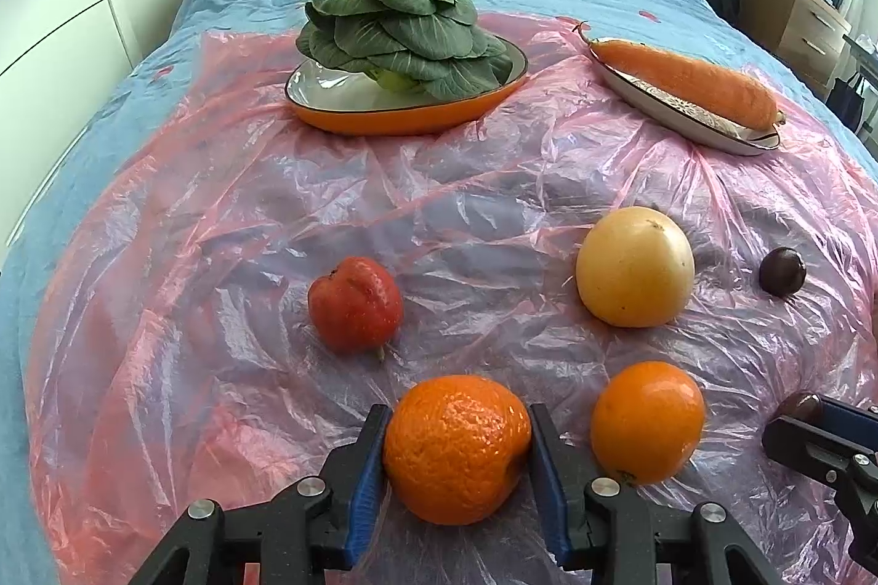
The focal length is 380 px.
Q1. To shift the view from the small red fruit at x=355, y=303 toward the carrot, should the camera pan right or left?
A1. Right.

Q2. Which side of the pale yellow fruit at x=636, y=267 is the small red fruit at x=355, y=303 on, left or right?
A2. Left.

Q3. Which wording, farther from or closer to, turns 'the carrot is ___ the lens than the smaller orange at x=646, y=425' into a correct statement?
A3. Farther from.

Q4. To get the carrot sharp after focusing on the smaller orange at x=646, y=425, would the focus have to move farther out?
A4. Yes.

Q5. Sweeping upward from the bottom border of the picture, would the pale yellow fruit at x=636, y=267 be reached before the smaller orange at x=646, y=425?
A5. No.

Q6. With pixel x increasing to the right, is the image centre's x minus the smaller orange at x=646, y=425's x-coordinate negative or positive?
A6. Negative.

